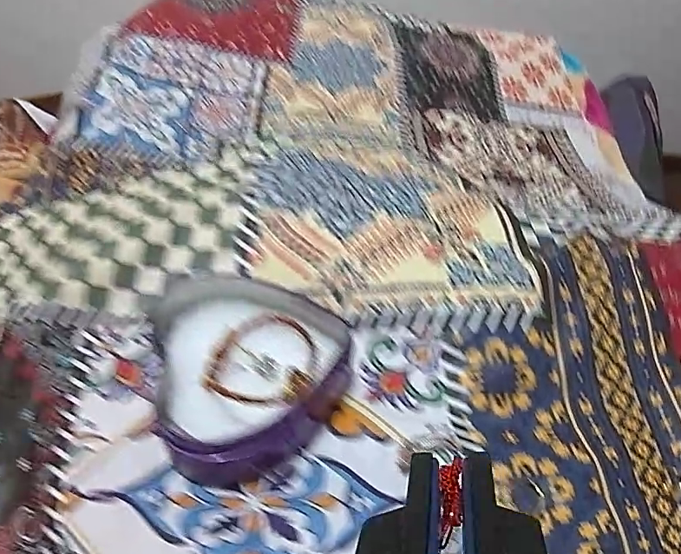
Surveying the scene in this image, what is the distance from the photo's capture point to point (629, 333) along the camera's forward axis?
0.970ft

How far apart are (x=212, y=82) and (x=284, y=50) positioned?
120mm

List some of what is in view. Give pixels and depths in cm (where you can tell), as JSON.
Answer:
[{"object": "red bead bracelet", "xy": [450, 502]}, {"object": "patchwork bedspread", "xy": [626, 385], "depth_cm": 27.9}, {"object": "purple heart-shaped box", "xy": [258, 385], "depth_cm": 23.7}]

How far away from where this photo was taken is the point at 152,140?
20.93 inches

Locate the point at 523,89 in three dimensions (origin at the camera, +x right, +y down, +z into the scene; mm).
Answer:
(252, -278, 707)

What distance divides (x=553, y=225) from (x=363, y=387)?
20.4 centimetres

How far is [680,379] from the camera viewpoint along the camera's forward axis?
277mm

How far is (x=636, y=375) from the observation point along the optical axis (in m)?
0.282

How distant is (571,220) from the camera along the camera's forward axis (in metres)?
0.390

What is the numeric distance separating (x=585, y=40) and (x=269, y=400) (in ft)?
5.375

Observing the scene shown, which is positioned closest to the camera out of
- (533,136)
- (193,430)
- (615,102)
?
(193,430)

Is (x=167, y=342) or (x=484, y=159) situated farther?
(x=484, y=159)

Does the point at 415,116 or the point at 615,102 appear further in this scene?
the point at 615,102

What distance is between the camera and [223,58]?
642 millimetres

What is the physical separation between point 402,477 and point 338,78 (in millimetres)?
555

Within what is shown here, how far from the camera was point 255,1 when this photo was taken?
71.4cm

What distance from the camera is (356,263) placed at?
30.9cm

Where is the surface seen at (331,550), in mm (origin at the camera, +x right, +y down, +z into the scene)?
(-7, 110, 197)
